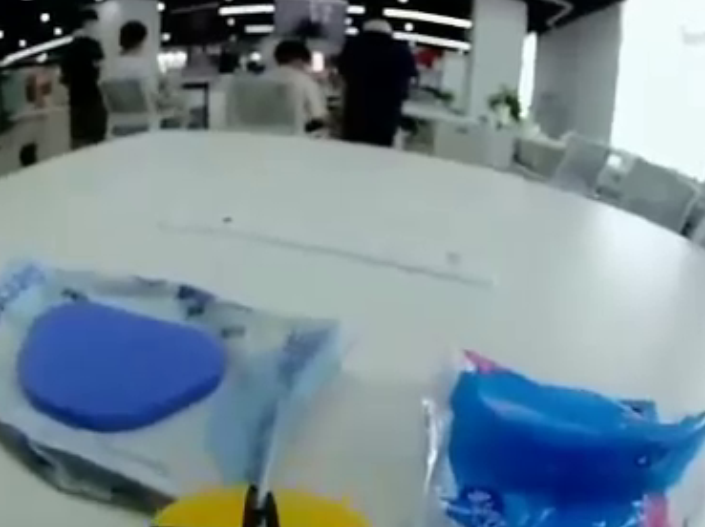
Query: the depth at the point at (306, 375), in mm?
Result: Looks like 166mm.
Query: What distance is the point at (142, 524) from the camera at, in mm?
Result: Roughly 98mm from the viewpoint.
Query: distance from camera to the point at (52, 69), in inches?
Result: 140.7in from the camera.
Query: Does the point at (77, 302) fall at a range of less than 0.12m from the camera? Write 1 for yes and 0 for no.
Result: 0
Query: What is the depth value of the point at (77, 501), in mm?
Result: 97mm.
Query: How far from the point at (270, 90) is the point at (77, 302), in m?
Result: Estimated: 2.355m.
